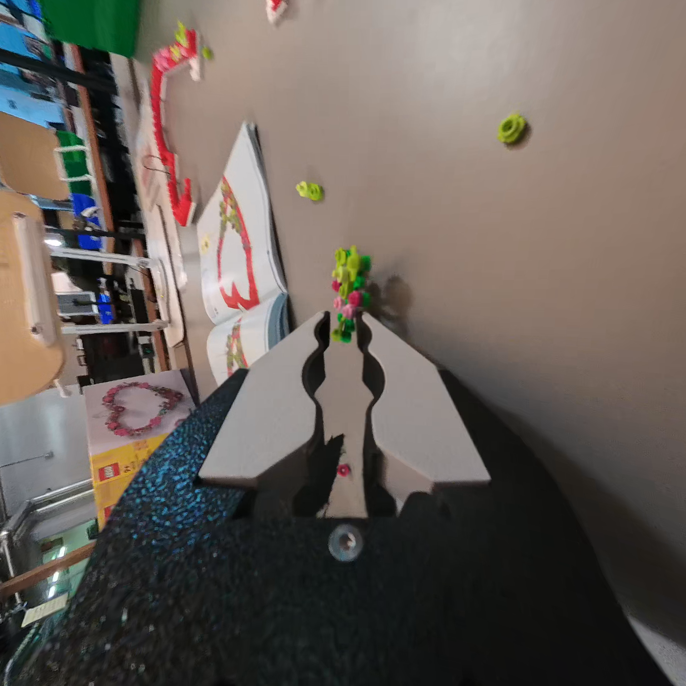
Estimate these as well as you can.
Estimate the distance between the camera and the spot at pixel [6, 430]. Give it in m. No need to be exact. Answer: 4.80
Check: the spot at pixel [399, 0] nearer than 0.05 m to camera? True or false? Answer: False.
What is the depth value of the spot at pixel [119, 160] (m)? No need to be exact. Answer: 1.58
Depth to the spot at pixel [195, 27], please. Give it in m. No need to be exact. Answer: 0.26
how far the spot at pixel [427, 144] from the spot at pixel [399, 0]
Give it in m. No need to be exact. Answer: 0.06
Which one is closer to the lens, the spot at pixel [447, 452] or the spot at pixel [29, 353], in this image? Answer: spot at pixel [447, 452]
